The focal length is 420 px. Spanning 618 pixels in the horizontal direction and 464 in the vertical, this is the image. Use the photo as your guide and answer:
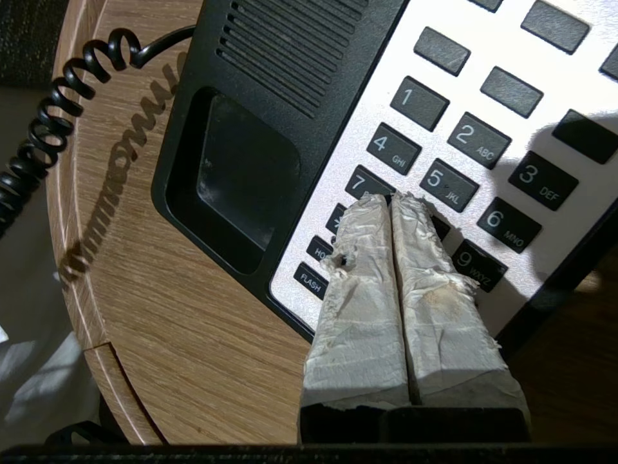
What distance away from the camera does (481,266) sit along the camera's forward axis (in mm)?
110

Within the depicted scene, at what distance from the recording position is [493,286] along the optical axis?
110 millimetres

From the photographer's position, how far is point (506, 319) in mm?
110

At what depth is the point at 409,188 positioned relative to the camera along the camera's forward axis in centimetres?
11.7

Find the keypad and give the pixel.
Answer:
(485, 128)
